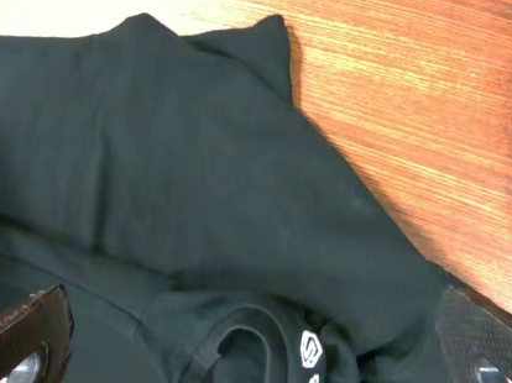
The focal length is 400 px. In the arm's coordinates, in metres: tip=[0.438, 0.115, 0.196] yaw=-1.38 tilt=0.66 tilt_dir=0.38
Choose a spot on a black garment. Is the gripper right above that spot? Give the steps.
Black garment: pixel (103, 162)
Spot straight below the gripper: (303, 266)
Gap right in the image ≈ -0.168 m
Gap up in the image ≈ 0.083 m
Image right, in the arm's axes = (cos(yaw), sin(yaw)) = (cos(-1.38), sin(-1.38)) = (0.190, -0.982)
Image up, in the arm's axes = (-sin(yaw), cos(yaw)) = (0.982, 0.190)
Move = gap right × image right + gap up × image up = -0.168 × (0.190, -0.982) + 0.083 × (0.982, 0.190) = (0.050, 0.181) m
New position = tip + move = (0.438, 0.115) + (0.050, 0.181) = (0.488, 0.296) m
Distance to move = √(0.050² + 0.181²) = 0.188 m
Lined up (within 0.02 m)? 0.188 ≥ 0.02, so no
